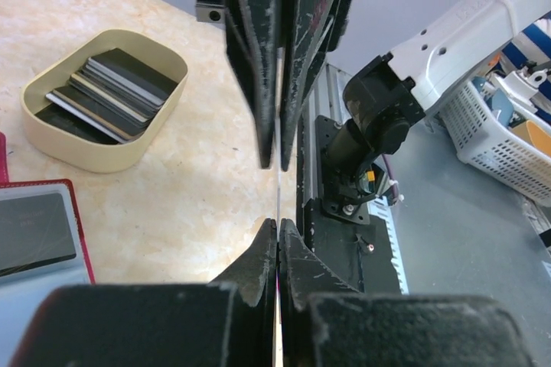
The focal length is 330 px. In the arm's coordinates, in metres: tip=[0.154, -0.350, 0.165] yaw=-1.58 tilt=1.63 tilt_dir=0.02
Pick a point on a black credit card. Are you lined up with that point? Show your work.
Black credit card: at (10, 238)
Where the gripper would land if lowered straight down: (198, 337)
Error right in the picture ~ -0.140 m
Error up in the picture ~ 0.034 m
Picture right, in the arm's axes = (cos(yaw), sin(yaw)) = (cos(-1.58), sin(-1.58)) = (-0.009, -1.000)
Picture up, in the arm's axes = (-sin(yaw), cos(yaw)) = (1.000, -0.009)
Move = error right * picture right + error up * picture up = -0.140 * (-0.009, -1.000) + 0.034 * (1.000, -0.009) = (0.035, 0.140) m
Goal = tip + move = (0.154, -0.350) + (0.035, 0.140) = (0.189, -0.210) m
Distance to move = sqrt(0.035**2 + 0.140**2) = 0.144 m
Lined up (within 0.02 m)? 0.144 >= 0.02, so no
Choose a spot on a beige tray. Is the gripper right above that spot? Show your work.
Beige tray: at (100, 158)
Where the gripper would land if lowered straight down: (198, 337)
Error right in the picture ~ -0.113 m
Error up in the picture ~ 0.118 m
Picture right, in the arm's axes = (cos(yaw), sin(yaw)) = (cos(-1.58), sin(-1.58)) = (-0.009, -1.000)
Picture up, in the arm's axes = (-sin(yaw), cos(yaw)) = (1.000, -0.009)
Move = error right * picture right + error up * picture up = -0.113 * (-0.009, -1.000) + 0.118 * (1.000, -0.009) = (0.119, 0.112) m
Goal = tip + move = (0.154, -0.350) + (0.119, 0.112) = (0.273, -0.238) m
Distance to move = sqrt(0.119**2 + 0.112**2) = 0.163 m
Lined up (within 0.02 m)? 0.163 >= 0.02, so no
